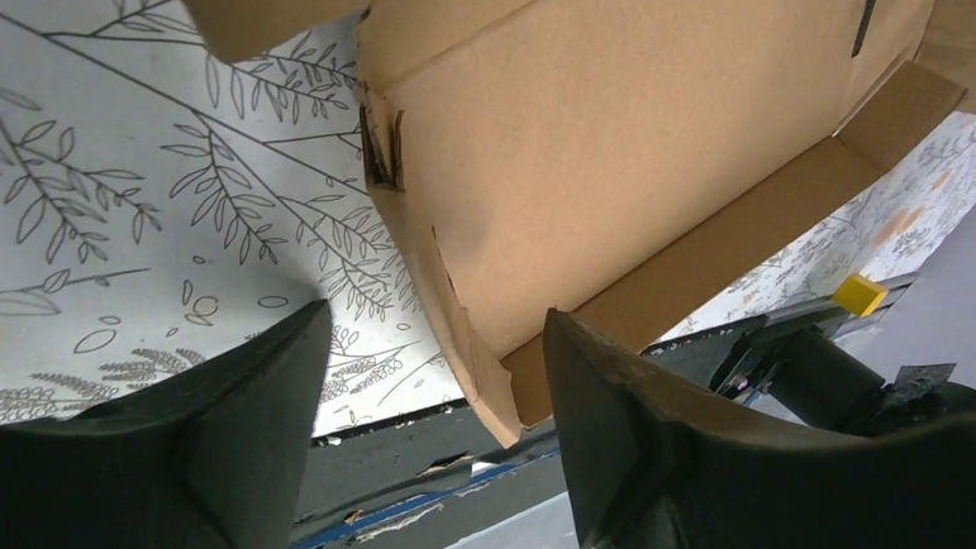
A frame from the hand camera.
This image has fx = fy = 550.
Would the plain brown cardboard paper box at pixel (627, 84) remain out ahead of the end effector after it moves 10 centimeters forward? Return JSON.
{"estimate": false}
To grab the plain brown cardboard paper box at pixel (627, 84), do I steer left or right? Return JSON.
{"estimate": "right"}
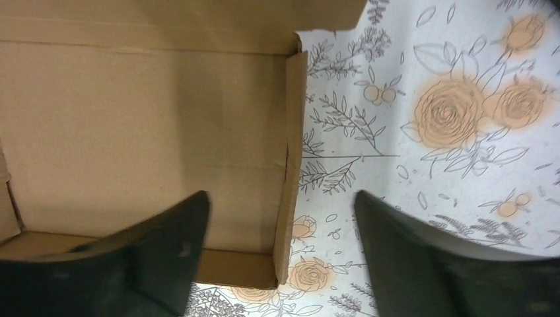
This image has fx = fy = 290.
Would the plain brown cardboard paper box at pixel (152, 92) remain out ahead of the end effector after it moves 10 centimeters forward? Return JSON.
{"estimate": false}
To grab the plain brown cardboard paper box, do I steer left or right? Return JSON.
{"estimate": "left"}
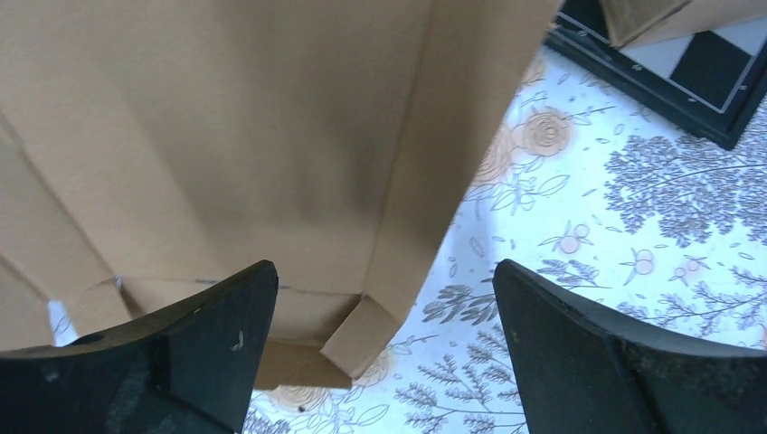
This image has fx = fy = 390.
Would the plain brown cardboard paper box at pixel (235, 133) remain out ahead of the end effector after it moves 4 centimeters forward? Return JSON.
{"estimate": false}
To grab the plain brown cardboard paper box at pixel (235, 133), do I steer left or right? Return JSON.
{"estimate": "left"}
